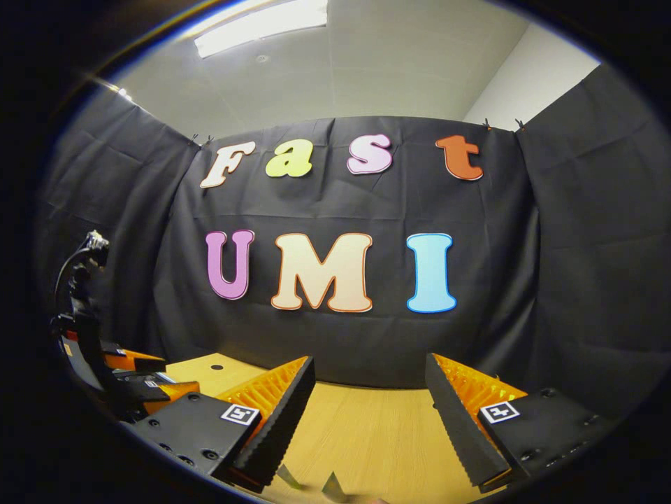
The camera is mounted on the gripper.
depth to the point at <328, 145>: 0.923 meters
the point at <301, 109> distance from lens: 1.988 meters
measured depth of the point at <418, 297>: 0.714 meters
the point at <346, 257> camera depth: 0.790 meters
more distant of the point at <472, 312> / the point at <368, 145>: the point at <368, 145>
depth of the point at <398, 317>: 0.712 meters
